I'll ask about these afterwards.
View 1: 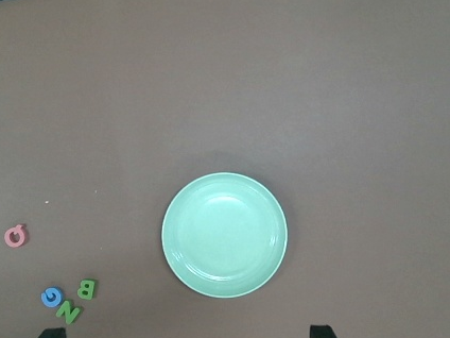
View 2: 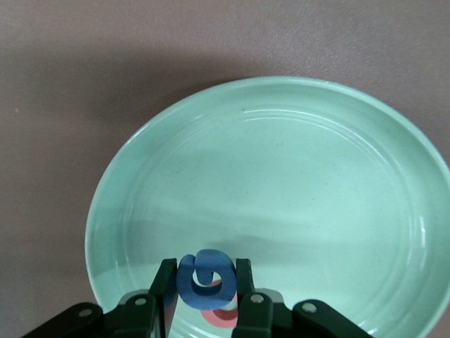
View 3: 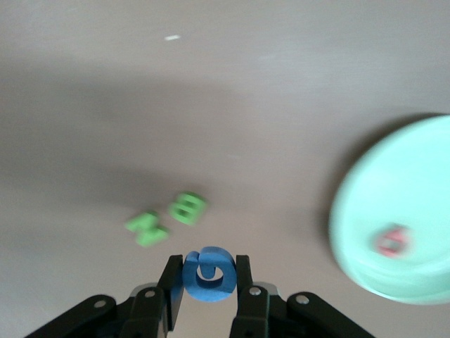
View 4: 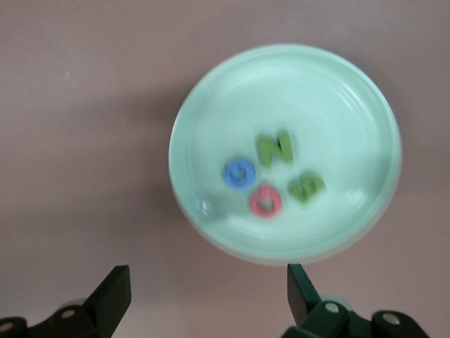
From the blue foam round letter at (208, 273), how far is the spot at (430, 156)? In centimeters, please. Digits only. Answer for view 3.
24.4
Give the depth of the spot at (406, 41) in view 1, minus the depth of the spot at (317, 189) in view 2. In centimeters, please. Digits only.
51.8
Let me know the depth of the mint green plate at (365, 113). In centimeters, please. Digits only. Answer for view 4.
23.2
